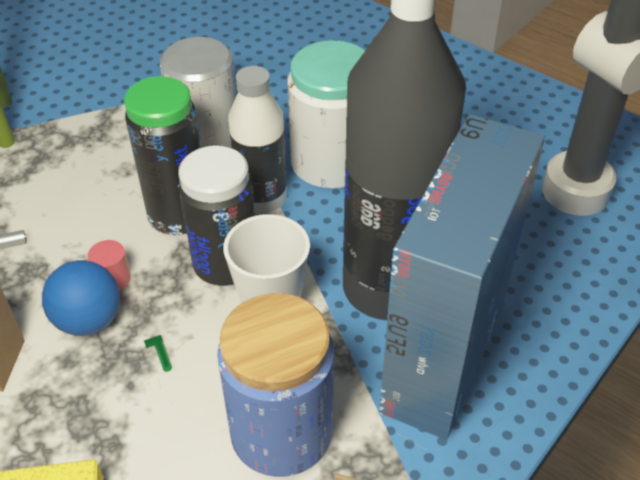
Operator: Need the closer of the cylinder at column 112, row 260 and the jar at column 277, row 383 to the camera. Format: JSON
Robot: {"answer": "jar"}
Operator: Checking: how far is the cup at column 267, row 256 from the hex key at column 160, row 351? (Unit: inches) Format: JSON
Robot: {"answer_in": 5.0}
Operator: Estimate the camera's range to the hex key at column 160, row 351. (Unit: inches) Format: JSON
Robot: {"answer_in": 29.0}
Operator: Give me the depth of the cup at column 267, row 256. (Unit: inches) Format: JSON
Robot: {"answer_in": 30.2}
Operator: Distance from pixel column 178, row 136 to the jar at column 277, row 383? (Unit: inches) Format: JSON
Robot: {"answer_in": 10.9}
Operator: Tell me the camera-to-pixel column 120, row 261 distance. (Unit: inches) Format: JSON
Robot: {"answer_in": 30.4}
